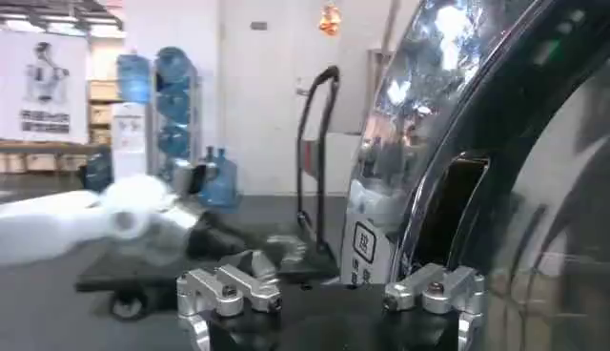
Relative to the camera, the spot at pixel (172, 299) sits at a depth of 56 cm.
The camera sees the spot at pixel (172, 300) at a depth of 57 cm.
